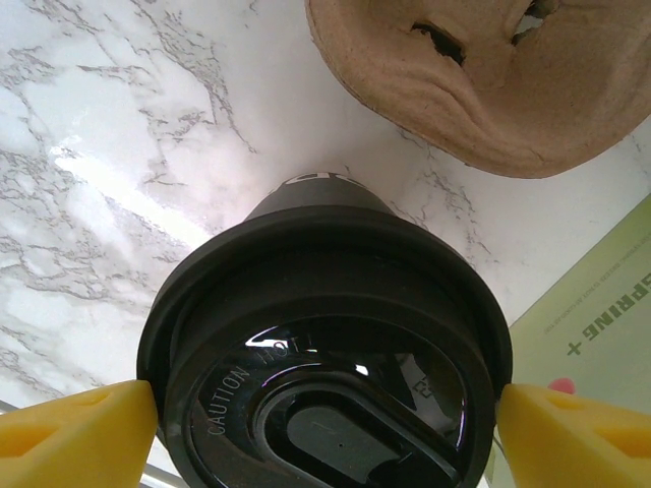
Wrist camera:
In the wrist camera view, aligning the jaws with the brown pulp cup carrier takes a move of 2.5 inches to the right and 2.4 inches up.
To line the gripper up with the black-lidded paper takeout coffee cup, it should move 0.0 inches to the left and 0.7 inches up.
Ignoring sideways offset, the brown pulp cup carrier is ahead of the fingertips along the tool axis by 2.6 inches.
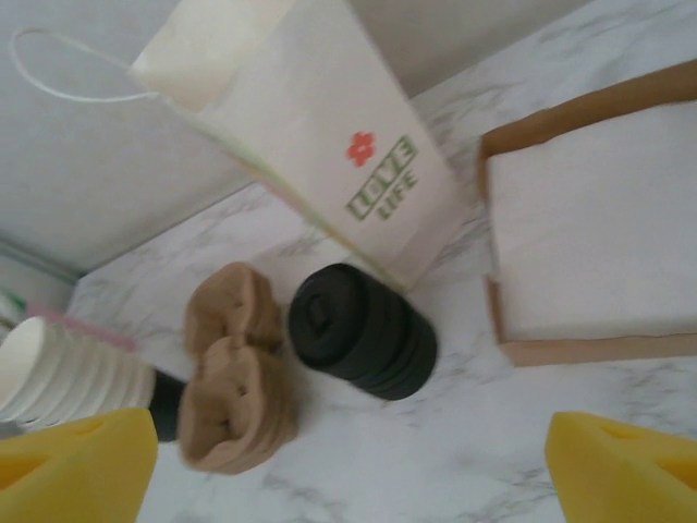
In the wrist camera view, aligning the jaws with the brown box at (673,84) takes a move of 9.9 inches to the right and 2.4 inches up.
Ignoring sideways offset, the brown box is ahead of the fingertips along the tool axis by 11.6 inches.
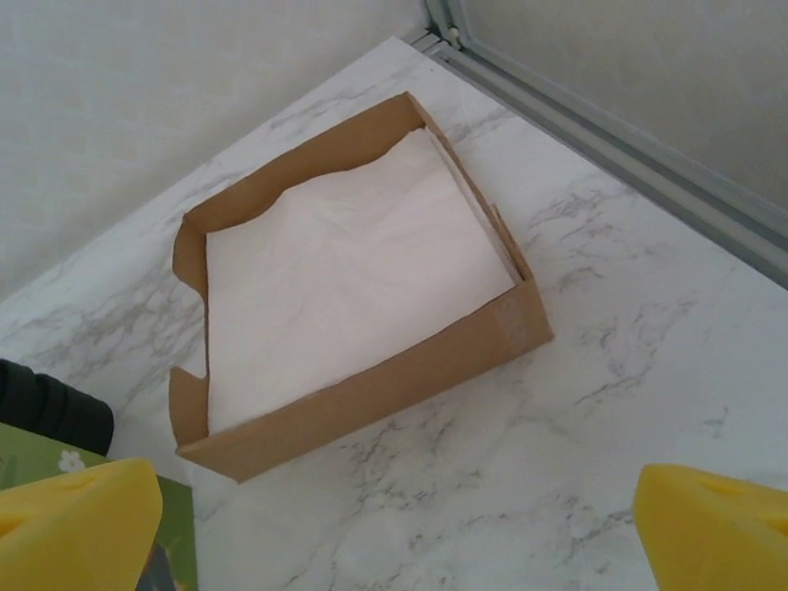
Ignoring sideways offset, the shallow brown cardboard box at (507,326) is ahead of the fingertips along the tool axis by 5.7 inches.
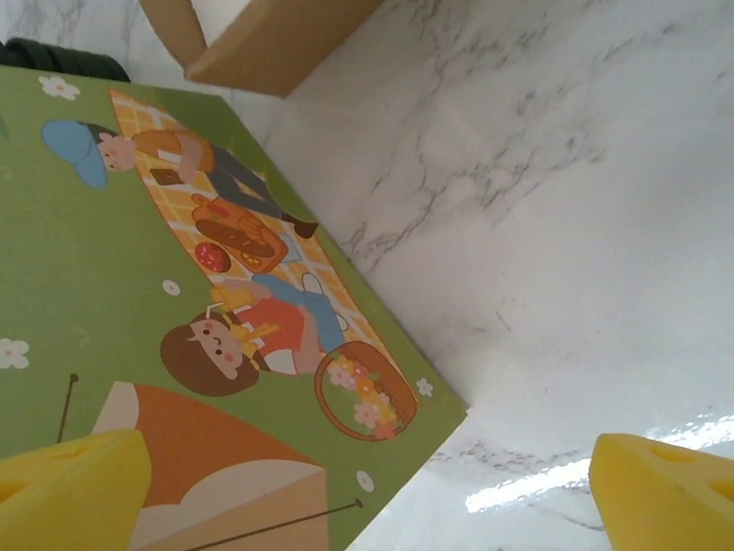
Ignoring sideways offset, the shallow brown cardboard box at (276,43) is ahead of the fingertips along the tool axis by 5.1 inches.
